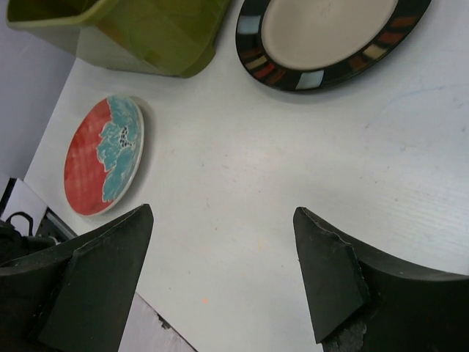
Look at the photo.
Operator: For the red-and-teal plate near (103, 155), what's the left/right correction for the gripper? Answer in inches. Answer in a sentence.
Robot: With respect to the gripper tips, the lateral displacement of the red-and-teal plate near (103, 155) is 9.0in to the left.
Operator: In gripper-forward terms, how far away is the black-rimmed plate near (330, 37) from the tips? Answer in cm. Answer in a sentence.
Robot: The approach depth from the fingertips to the black-rimmed plate near (330, 37) is about 24.6cm.
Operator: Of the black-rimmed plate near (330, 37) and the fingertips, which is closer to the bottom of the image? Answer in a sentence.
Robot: The fingertips are closer to the bottom edge than the black-rimmed plate near (330, 37).
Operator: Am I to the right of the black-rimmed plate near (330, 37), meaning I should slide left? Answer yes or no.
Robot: no
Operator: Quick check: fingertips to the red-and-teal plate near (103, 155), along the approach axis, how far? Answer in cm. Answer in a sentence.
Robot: The red-and-teal plate near (103, 155) lies ahead of the gripper tips, along the gripper axis, by 27.1cm.
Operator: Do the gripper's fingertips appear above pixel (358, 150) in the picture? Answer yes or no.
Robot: No.
